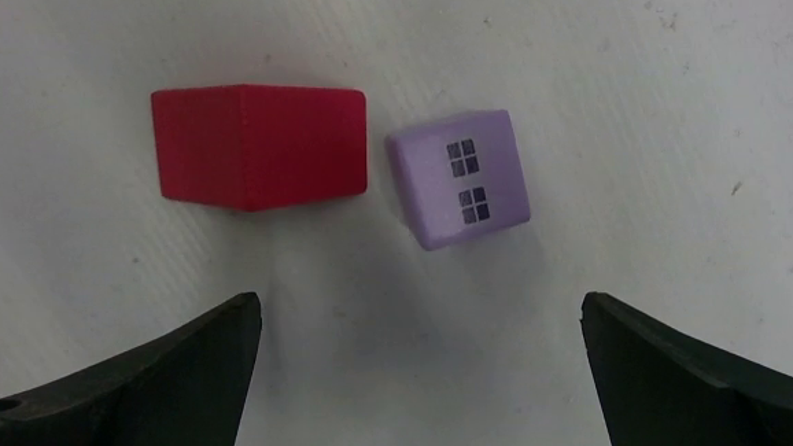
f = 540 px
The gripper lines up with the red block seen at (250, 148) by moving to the left.
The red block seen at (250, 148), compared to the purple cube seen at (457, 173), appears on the left side in the image.
